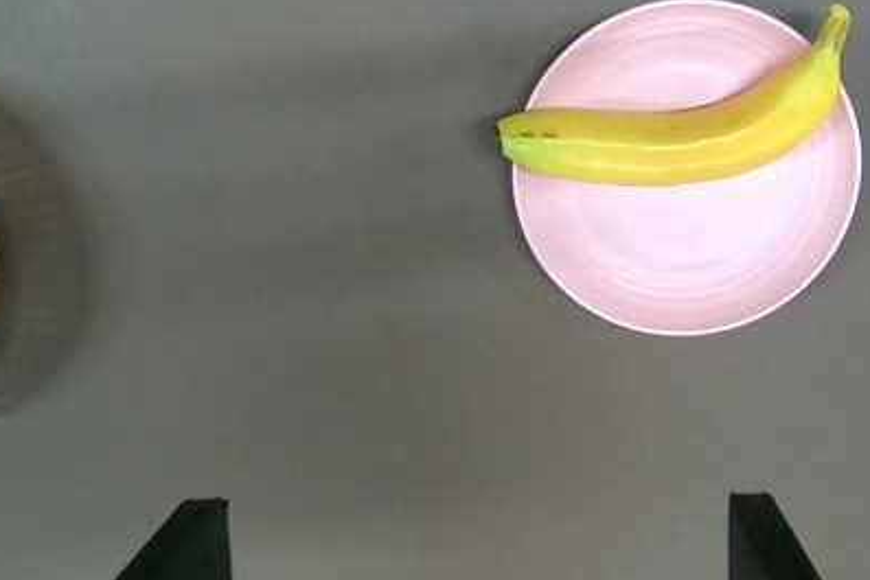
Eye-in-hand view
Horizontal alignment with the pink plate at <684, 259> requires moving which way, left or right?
right

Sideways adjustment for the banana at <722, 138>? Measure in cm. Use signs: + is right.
11.4

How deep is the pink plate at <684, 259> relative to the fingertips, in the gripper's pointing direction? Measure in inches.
13.9

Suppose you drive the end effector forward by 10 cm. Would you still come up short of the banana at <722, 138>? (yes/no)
yes

